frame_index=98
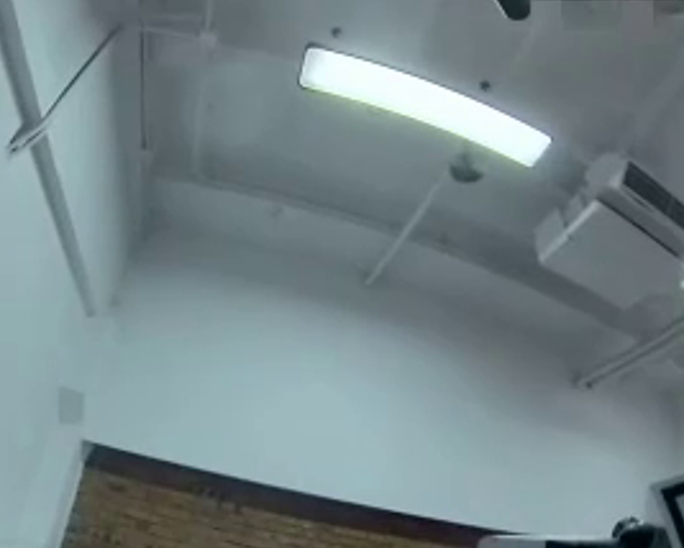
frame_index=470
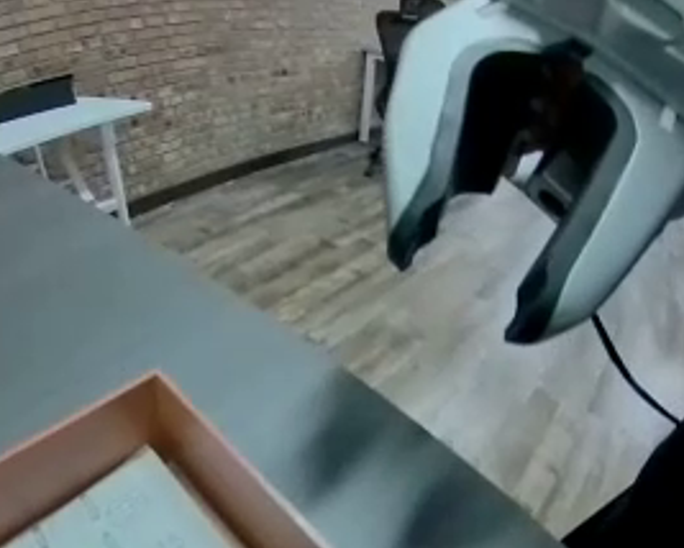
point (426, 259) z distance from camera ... 1.80m
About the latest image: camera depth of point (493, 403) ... 1.20m
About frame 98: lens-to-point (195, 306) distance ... 2.12m
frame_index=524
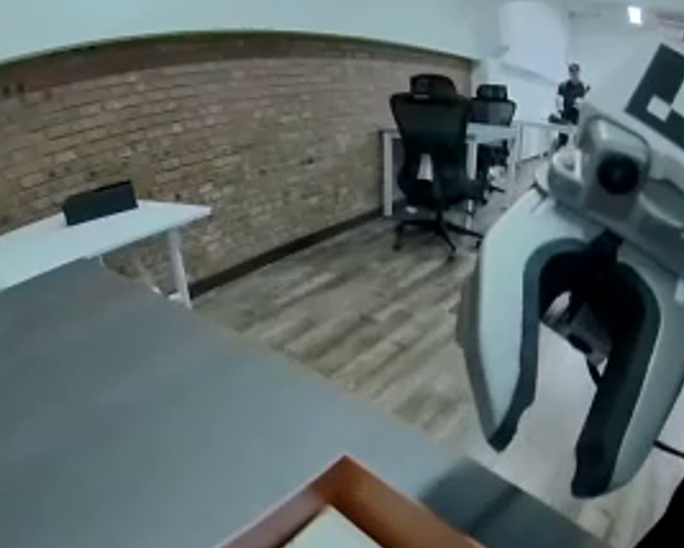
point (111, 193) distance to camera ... 1.03m
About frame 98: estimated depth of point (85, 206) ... 1.36m
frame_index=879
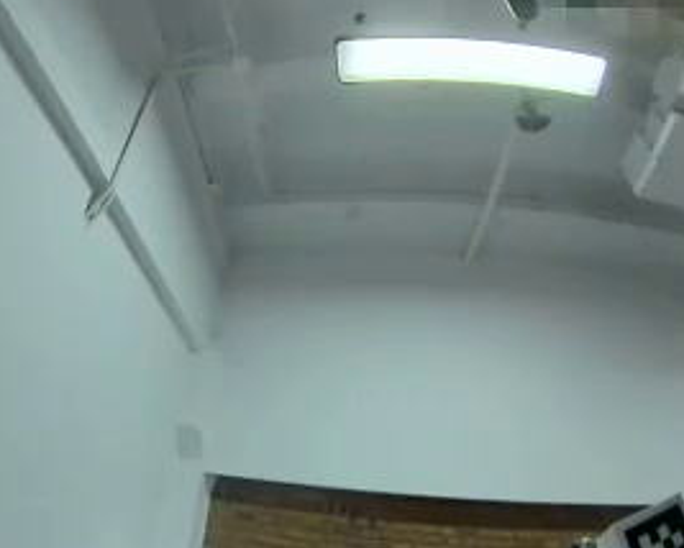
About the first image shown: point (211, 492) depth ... 1.67m
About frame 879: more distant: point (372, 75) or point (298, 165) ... point (298, 165)
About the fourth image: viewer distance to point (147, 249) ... 1.37m
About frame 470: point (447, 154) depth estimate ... 0.12m
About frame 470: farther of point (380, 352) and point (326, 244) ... point (326, 244)
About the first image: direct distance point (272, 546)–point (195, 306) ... 1.39m
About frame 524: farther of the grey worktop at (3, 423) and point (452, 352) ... point (452, 352)
